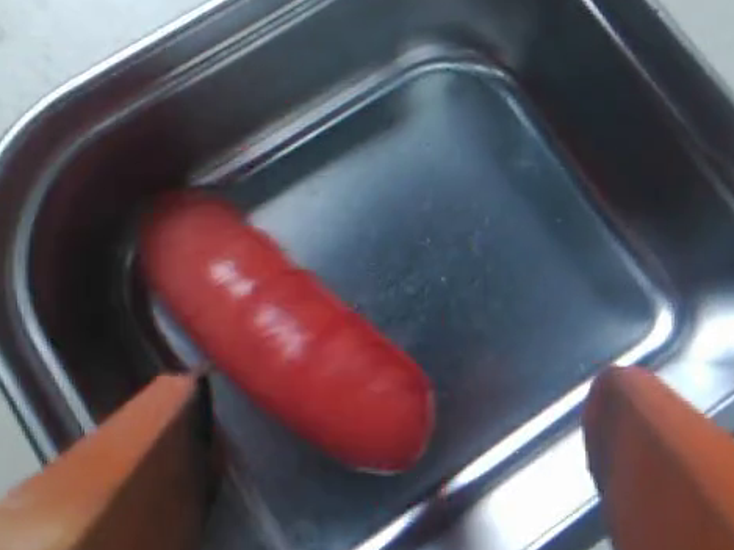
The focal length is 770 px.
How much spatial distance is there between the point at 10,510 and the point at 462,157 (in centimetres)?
15.9

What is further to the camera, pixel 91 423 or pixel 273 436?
pixel 273 436

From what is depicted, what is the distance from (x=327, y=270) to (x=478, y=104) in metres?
0.07

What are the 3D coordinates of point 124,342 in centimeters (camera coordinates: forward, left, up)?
(20.6, 6.2, -1.7)

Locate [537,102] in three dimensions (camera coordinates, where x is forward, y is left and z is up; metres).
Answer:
(0.214, -0.048, 0.049)

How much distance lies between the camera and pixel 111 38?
0.738 feet

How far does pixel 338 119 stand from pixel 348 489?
0.328 ft

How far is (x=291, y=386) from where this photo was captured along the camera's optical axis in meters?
0.18

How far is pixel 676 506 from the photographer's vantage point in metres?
0.09

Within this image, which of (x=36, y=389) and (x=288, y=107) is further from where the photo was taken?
(x=288, y=107)

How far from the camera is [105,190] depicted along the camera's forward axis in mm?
194

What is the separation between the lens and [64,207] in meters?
0.18

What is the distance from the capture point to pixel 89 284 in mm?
201

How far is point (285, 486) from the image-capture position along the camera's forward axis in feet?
0.67

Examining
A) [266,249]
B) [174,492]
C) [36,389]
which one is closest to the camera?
[174,492]

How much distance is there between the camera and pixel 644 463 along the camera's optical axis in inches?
3.87

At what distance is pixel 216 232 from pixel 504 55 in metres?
0.09

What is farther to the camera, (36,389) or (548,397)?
(548,397)

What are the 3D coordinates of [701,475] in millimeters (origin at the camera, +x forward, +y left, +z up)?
(85, -37, -22)

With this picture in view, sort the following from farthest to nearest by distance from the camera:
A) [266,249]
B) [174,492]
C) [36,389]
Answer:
[266,249] → [36,389] → [174,492]

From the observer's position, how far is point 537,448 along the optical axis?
20.3 centimetres

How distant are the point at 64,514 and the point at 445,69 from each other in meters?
0.17

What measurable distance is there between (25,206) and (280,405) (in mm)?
70
